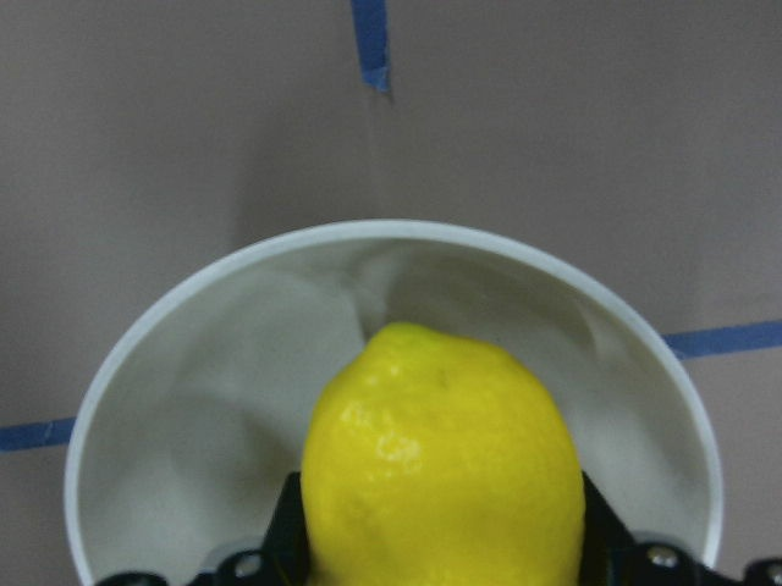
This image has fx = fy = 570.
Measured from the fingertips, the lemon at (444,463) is 42 millimeters away.
